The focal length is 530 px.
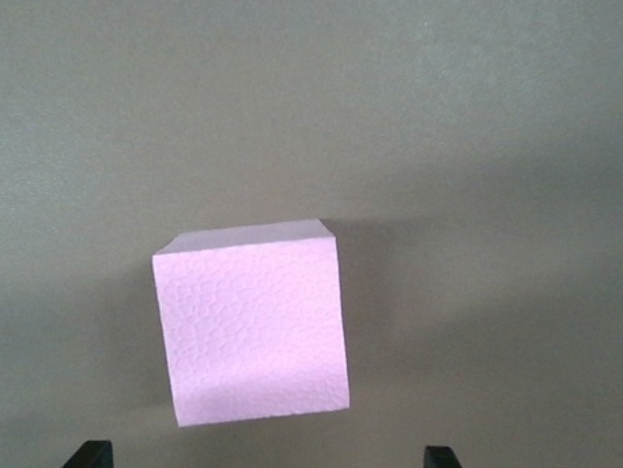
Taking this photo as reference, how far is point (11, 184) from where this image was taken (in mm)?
221

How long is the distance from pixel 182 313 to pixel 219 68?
0.353ft

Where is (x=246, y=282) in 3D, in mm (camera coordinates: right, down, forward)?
(-21, 16, 167)

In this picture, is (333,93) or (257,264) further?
(333,93)

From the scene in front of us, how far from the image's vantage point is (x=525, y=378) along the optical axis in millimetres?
242

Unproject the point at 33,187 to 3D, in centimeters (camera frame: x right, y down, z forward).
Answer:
(-11.8, -2.0, 22.2)

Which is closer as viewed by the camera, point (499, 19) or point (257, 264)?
point (257, 264)

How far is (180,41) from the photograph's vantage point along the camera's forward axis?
21.9 centimetres

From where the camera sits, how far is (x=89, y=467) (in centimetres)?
12.8

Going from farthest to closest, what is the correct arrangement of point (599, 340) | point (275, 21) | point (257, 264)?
point (599, 340) > point (275, 21) > point (257, 264)

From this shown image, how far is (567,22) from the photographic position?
0.226 metres

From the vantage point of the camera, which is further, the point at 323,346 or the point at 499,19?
the point at 499,19

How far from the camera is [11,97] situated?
0.713ft

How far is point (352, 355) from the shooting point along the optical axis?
237 mm

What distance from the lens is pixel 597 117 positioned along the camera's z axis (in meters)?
0.231

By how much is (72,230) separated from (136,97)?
0.063 meters

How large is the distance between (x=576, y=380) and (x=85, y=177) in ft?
0.786

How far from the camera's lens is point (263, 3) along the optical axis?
21.9 centimetres

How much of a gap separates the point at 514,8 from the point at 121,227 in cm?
18.8

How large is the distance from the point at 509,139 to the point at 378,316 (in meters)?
0.095

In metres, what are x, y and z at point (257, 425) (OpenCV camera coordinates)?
(-0.025, 0.089, 0.238)

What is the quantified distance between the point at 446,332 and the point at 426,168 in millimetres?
74

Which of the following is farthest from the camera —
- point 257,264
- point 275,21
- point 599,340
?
point 599,340
